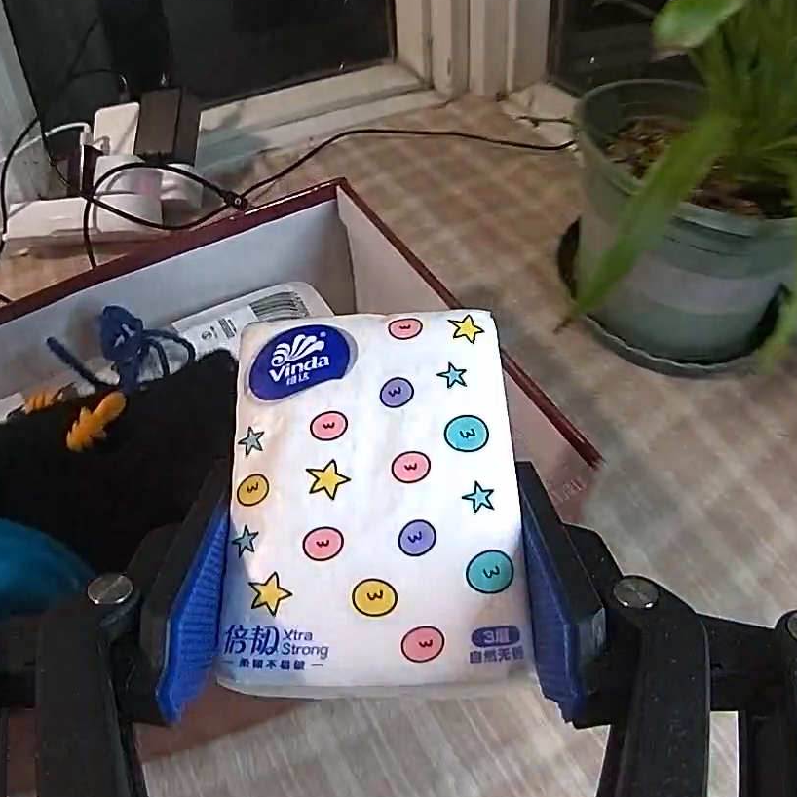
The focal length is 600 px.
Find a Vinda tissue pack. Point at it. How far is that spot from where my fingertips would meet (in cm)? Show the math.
Where the fingertips would meet: at (376, 484), depth ≈ 12.9 cm
Vinda tissue pack: at (373, 500), depth ≈ 9.8 cm
Ahead = object depth - fingertip depth = 9.8 - 12.9 = -3.1 cm
Right of the fingertips ≈ -0.1 cm
Down from the fingertips ≈ -0.6 cm
Total distance = √(ahead² + right² + down²) = √((-3.1)² + (-0.1)² + (-0.6)²) = 3.2 cm
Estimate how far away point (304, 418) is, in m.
0.107
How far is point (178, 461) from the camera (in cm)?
19.7
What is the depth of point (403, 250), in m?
0.248
